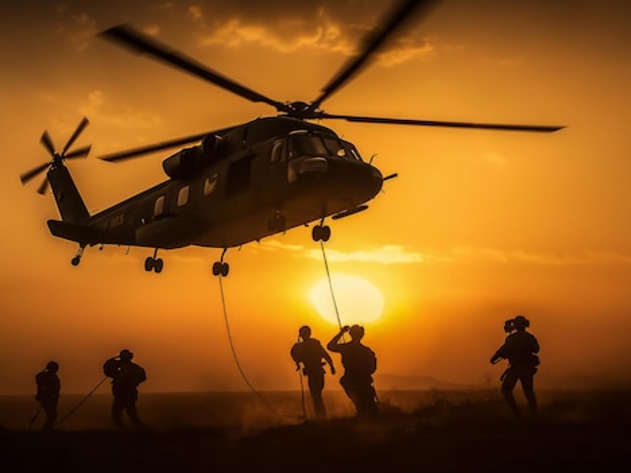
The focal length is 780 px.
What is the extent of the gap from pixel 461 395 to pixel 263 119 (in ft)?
45.7

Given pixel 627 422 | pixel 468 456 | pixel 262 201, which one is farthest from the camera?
pixel 262 201

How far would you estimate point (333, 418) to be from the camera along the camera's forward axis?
663 inches

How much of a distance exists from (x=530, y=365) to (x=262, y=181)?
721 centimetres

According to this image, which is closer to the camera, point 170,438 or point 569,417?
point 170,438

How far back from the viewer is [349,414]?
19.8m

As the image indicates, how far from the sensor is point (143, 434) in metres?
14.8

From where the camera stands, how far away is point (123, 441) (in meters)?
14.2

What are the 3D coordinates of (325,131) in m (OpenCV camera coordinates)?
(0.24, -2.48, 18.31)

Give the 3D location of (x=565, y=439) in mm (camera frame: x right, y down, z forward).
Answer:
(4186, 3409, 13123)

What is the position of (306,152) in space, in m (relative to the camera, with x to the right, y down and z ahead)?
(-0.20, -1.88, 17.44)

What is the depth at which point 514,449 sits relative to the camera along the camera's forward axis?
1270cm

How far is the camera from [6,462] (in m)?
13.2

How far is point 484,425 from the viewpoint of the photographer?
573 inches

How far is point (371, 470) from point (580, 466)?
3.21 meters

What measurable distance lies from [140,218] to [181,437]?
30.9ft

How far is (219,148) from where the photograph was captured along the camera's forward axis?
19903mm

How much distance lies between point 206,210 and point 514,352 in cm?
832

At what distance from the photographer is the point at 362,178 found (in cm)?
1741

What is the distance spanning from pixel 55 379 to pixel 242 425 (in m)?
4.69

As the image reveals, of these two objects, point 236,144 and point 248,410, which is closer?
point 236,144

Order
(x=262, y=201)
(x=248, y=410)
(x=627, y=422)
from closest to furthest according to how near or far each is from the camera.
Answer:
(x=627, y=422) < (x=262, y=201) < (x=248, y=410)
